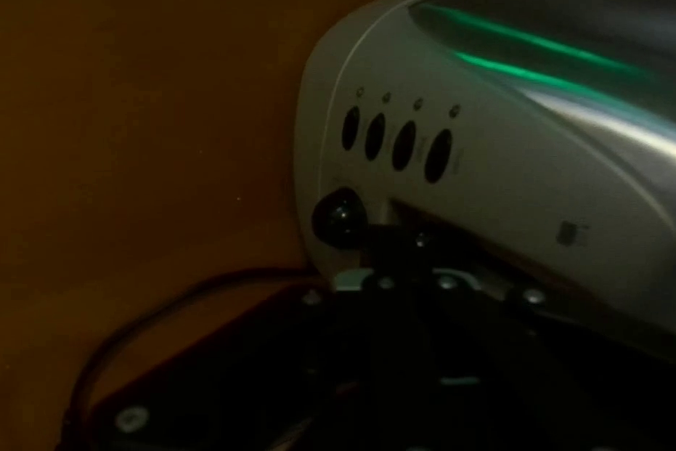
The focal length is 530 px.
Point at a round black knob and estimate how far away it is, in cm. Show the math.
Location: (339, 213)
Opposite edges: (331, 245), (350, 189)
Span in the image = sqrt((350 - 331)^2 + (245 - 189)^2) = 59 px
Physical span: about 2.3 cm
Distance = focal length * physical span / span in the image = 530 * 2.3 / 59 = 20.7 cm
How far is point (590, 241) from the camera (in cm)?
13.4
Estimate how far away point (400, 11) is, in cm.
21.5
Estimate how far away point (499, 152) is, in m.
0.15
